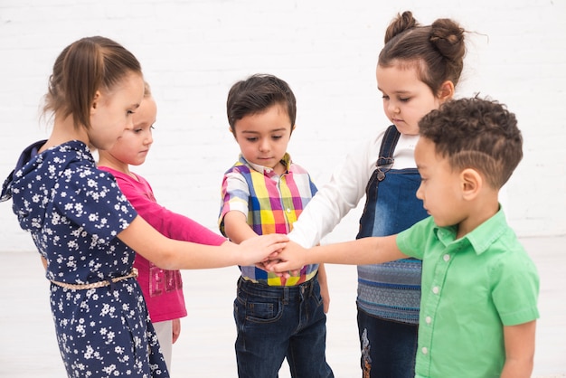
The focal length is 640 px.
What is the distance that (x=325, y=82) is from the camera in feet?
14.0

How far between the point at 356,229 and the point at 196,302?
152 centimetres

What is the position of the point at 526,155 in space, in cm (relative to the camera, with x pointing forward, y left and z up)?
(444, -168, 23)

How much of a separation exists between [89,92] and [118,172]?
0.38m

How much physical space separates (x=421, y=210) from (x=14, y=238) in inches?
145

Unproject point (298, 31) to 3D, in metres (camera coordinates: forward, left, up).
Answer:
(4.21, -0.10, 1.03)

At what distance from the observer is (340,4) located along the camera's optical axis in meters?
4.21

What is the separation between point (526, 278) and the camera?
1064 millimetres

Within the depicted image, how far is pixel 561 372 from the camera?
94.8 inches

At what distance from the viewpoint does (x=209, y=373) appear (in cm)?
245

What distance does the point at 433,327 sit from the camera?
1.18m

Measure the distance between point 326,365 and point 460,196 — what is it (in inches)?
32.7

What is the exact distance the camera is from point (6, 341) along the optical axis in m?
2.79

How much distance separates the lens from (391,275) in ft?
4.99

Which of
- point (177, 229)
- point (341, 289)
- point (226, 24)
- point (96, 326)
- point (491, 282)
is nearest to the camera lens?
point (491, 282)

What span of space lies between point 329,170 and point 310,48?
32.2 inches

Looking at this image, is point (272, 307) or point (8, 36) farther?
point (8, 36)

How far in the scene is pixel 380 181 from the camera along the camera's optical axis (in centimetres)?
153

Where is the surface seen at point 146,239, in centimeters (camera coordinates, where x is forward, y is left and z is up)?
(129, 27, -10)

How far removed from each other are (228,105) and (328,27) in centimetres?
269

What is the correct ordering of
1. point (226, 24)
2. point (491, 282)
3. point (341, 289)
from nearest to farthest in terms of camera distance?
1. point (491, 282)
2. point (341, 289)
3. point (226, 24)

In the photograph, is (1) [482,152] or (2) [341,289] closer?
(1) [482,152]

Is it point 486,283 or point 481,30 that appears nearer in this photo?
point 486,283
